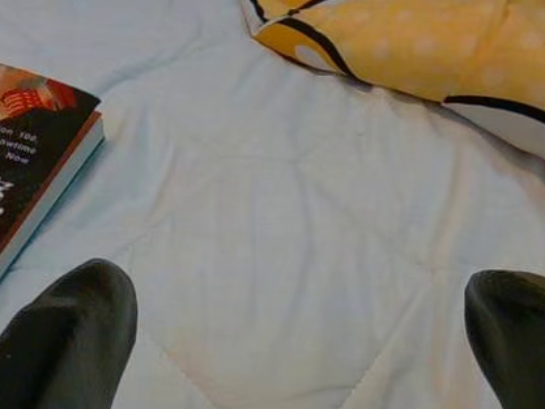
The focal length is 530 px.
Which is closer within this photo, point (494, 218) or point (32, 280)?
point (32, 280)

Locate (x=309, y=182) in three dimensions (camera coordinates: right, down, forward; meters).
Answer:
(0.019, -0.011, 0.279)

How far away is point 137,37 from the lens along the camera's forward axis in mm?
341

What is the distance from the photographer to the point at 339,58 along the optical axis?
34.8 centimetres

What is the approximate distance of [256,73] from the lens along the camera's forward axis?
1.109 feet

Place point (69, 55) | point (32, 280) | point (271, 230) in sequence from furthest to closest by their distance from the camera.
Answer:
point (69, 55) → point (271, 230) → point (32, 280)

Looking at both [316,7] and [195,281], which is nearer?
[195,281]

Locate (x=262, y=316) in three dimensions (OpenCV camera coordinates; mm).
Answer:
(-4, 48, 222)

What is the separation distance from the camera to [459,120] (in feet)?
1.11

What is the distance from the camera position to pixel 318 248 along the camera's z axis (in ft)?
0.82

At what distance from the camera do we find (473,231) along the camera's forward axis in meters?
0.28

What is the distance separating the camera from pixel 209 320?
0.706 ft

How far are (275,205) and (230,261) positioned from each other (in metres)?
0.04

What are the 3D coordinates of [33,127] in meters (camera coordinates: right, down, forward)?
(-0.108, -0.035, 0.239)

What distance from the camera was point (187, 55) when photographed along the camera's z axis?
339 millimetres

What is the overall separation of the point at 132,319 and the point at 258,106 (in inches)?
8.86

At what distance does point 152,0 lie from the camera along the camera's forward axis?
0.38 metres

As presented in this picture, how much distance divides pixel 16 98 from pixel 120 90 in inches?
2.57

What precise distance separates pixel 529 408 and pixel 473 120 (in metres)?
0.27

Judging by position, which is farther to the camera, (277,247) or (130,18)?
(130,18)

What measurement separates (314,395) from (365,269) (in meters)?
0.07

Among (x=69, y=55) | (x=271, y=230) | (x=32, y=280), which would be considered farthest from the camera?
(x=69, y=55)

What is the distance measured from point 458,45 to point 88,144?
0.22 m
